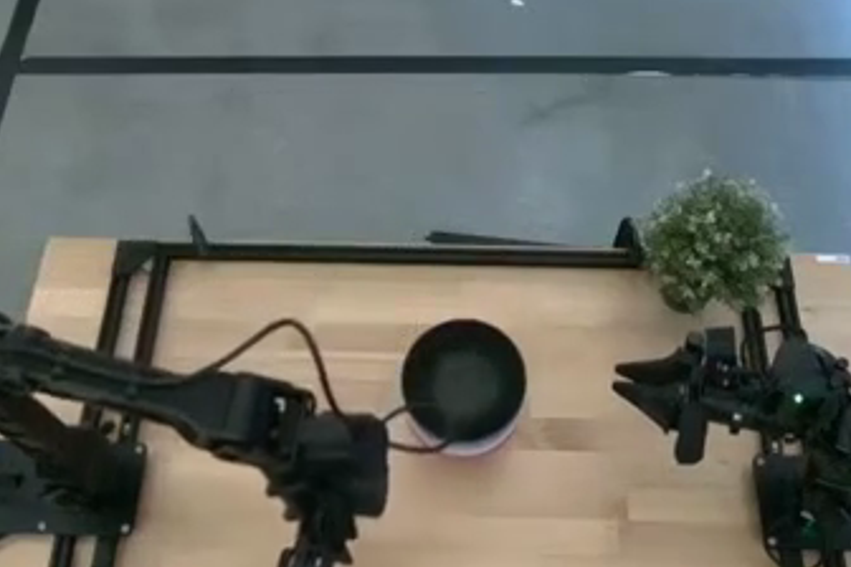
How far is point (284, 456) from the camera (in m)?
0.734
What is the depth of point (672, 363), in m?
0.927
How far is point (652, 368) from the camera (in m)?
0.934
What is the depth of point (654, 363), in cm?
93.6
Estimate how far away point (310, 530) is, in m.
0.821
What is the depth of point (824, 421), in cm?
84.1
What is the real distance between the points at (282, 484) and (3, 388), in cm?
25.9
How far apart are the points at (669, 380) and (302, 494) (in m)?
0.444
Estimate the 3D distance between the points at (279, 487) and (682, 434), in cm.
41.5
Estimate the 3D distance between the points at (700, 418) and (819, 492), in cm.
20.9
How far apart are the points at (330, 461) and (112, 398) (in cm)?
19.6
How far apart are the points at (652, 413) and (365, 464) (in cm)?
35.1
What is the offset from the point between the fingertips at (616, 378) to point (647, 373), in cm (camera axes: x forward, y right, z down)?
0.9, 3.7, -0.6
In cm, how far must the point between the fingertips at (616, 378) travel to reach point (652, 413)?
5.9
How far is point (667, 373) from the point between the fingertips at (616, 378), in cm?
6.1
